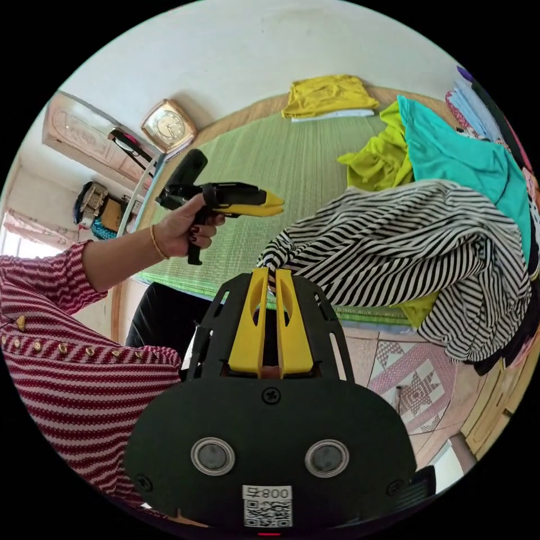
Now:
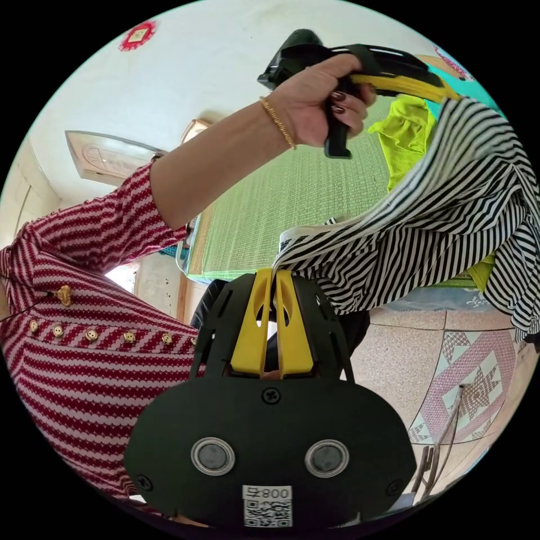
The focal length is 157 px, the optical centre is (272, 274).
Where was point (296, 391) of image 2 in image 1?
on the gripper
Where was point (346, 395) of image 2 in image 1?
on the gripper
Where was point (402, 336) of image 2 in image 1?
[374, 347]
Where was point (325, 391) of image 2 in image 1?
on the gripper
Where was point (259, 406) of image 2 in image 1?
on the gripper
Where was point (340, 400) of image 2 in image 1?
on the gripper
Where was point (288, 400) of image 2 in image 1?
on the gripper
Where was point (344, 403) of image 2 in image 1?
on the gripper
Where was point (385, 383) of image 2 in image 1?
hidden
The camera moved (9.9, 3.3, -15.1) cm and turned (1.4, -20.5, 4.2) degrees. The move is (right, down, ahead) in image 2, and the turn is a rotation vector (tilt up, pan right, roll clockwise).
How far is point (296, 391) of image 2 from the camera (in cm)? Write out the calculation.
Same point in image 1: it moves with the camera, so can't triangulate
Depth by eye ≈ 4.6 cm
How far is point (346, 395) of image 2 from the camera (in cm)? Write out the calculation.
Same point in image 1: it moves with the camera, so can't triangulate
Depth by eye ≈ 4.3 cm
